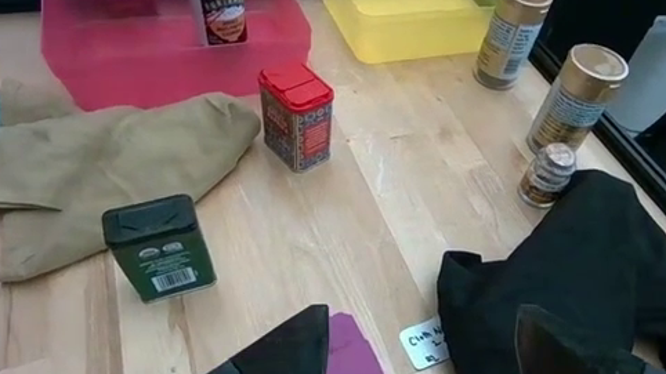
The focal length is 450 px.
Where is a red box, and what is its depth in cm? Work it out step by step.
Location: (296, 91)
Endpoints: (293, 65), (303, 170)
Apparent size = sqrt((303 - 293)^2 + (170 - 65)^2) = 105 px
Actual size ≈ 9.6 cm
Depth = focal length * actual size / apparent size = 450 * 9.6 / 105 = 41.1 cm
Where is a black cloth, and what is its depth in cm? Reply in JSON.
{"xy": [596, 268], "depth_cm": 38.0}
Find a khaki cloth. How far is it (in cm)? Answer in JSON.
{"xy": [68, 163], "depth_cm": 38.9}
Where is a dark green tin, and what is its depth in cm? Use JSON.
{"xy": [154, 240], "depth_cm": 29.8}
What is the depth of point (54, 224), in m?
0.362
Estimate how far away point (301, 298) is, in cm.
37.1
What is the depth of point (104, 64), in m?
0.416
